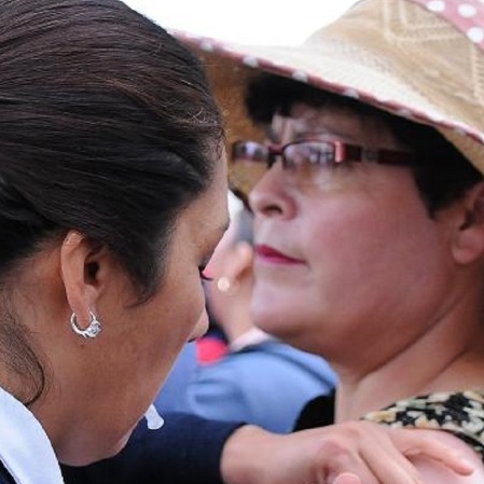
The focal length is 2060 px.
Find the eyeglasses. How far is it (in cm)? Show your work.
Position in the image: (305, 158)
Endpoints: (231, 165), (419, 157)
Span in the image = √((419 − 231)² + (165 − 157)²) = 188 px
True span ≈ 12.4 cm
Depth = focal length × true span / span in the image = 2060 × 12.4 / 188 = 135.9 cm
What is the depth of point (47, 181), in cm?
102.3
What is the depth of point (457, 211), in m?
1.335
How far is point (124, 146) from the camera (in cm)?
103.4
